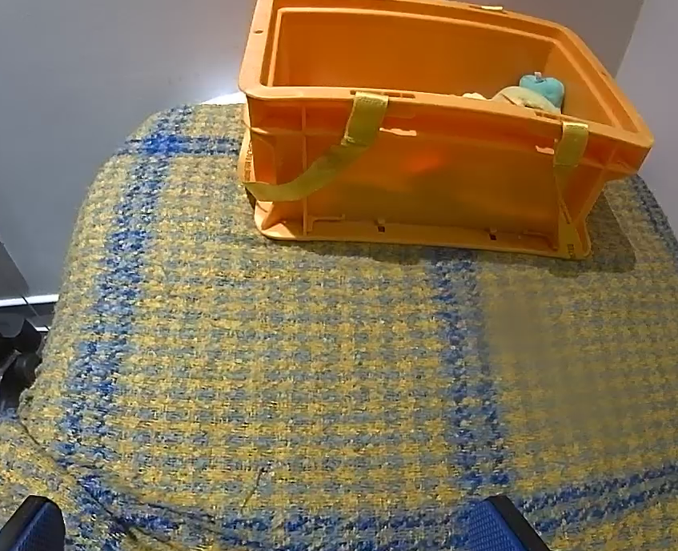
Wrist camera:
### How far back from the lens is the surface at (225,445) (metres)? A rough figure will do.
0.29m.

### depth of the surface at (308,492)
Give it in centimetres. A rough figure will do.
Close to 28cm.

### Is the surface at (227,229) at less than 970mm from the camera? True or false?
True.

